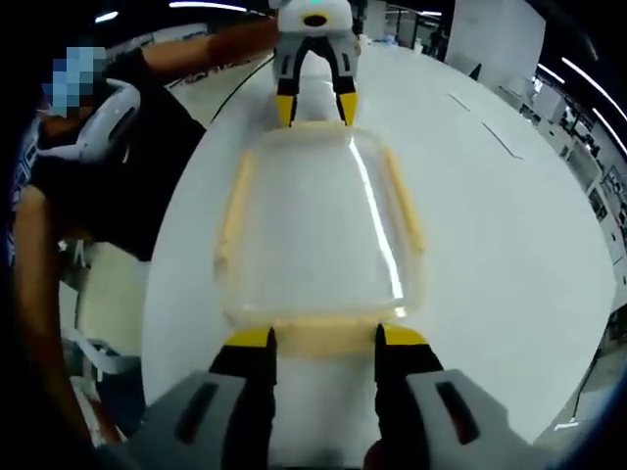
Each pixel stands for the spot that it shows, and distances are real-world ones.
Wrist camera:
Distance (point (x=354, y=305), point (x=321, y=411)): 0.079 meters
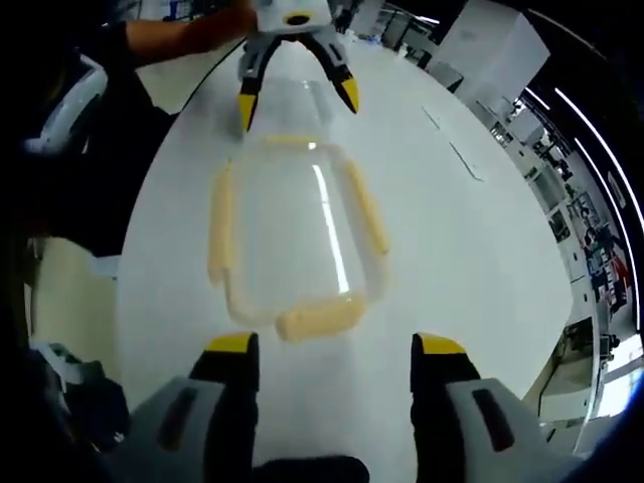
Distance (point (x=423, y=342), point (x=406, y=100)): 0.630 meters
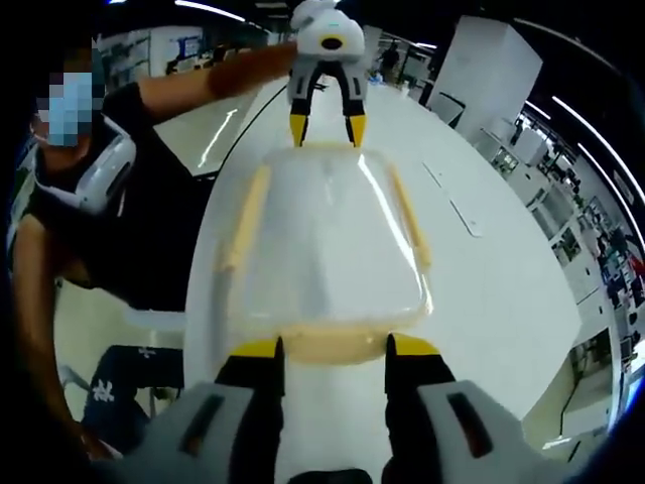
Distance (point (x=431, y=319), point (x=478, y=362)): 0.125 meters
